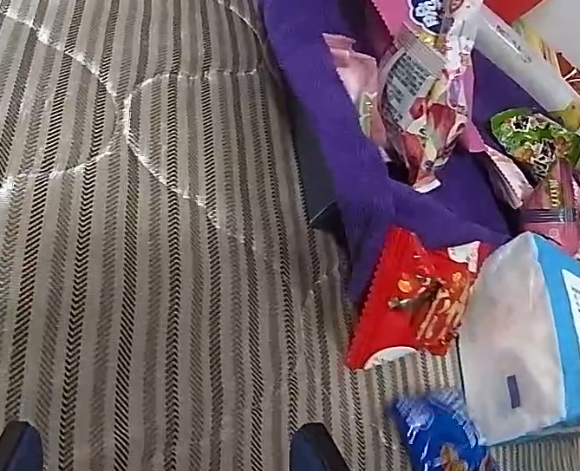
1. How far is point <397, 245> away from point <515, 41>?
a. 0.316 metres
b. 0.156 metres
a. 0.316 metres
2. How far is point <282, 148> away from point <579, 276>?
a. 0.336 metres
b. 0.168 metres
b. 0.168 metres
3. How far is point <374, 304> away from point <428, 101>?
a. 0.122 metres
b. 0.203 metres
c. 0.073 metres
a. 0.122 metres
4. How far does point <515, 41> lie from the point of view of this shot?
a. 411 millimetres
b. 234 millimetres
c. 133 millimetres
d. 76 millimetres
a. 411 millimetres
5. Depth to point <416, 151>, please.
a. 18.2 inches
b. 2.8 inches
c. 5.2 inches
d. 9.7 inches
d. 9.7 inches
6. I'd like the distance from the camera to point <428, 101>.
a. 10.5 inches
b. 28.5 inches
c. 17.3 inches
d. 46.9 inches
a. 10.5 inches
